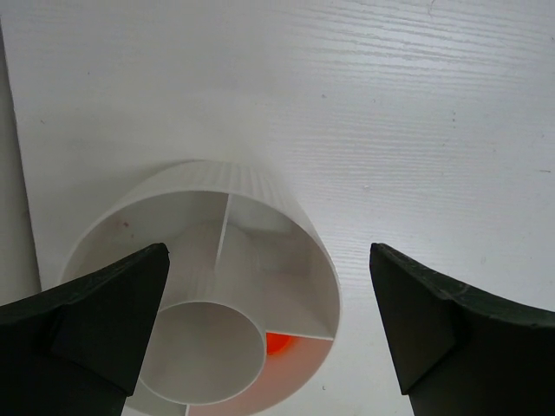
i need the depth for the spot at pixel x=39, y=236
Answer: Around 9.8 in
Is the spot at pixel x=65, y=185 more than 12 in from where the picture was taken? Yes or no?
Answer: No
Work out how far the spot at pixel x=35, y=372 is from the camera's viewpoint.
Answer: Around 2.8 in
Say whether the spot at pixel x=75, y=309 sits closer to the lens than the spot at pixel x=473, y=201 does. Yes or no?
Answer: Yes
